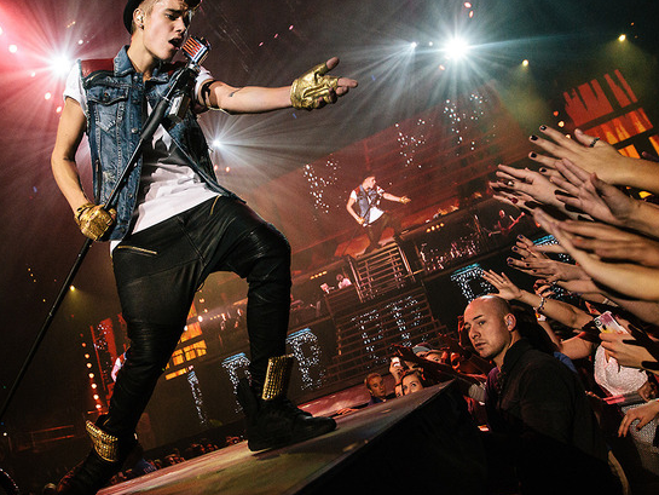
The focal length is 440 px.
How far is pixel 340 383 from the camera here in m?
13.5

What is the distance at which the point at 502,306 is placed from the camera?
3.64m

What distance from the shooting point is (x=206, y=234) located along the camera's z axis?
1.94 metres

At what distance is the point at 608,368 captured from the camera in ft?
15.6

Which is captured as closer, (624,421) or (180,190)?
(180,190)

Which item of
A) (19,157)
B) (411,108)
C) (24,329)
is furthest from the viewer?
(411,108)

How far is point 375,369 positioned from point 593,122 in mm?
11380

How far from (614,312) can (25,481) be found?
13.8m

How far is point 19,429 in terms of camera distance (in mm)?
11204

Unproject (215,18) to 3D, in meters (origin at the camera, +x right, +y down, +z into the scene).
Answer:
(-2.73, -5.44, 10.27)

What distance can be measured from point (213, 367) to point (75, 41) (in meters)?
11.4

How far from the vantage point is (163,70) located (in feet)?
7.30

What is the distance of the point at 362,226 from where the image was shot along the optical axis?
671 inches

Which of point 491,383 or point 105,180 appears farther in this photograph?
point 491,383

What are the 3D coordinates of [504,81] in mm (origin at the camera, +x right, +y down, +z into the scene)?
(6388, -6123, 17007)

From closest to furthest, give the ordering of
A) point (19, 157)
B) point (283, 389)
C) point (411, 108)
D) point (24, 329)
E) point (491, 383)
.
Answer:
point (283, 389) < point (491, 383) < point (19, 157) < point (24, 329) < point (411, 108)

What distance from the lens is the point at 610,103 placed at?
1605 cm

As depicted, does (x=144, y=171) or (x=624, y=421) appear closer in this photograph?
(x=144, y=171)

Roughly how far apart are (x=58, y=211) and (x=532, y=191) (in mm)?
11429

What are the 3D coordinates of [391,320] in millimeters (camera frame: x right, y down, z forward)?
(1843, 2233, 13833)

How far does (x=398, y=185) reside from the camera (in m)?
17.2

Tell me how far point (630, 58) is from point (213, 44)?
14029mm

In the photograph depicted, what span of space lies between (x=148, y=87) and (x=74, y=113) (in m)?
0.39
